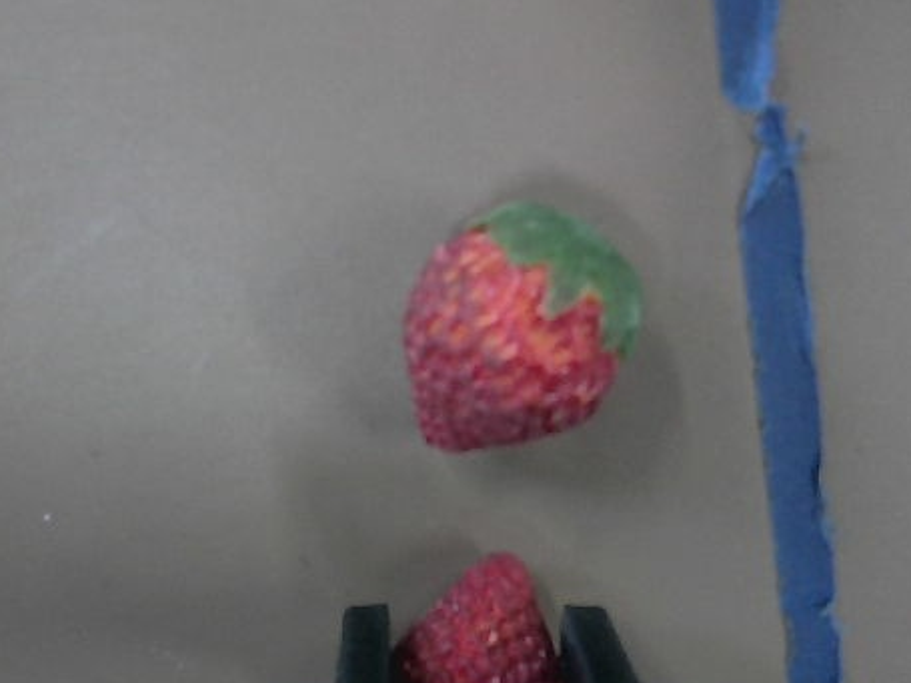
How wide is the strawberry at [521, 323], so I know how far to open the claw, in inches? 1.3
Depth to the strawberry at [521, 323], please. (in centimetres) 12.0
